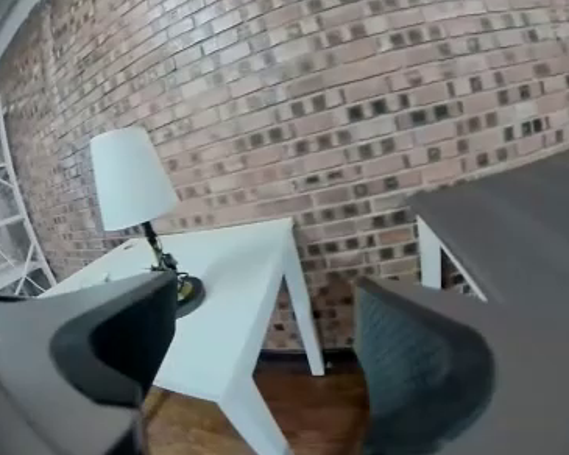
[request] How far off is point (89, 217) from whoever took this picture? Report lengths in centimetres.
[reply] The camera is 105.4 centimetres from point (89, 217).
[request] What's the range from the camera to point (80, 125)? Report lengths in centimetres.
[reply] It's about 82.7 centimetres away.
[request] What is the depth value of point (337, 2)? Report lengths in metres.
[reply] Approximately 0.488 metres.
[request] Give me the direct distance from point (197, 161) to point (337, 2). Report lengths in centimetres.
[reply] roughly 72.0 centimetres
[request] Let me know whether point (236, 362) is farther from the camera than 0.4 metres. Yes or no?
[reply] no
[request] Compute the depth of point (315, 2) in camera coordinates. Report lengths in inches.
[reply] Somewhere near 19.5 inches.
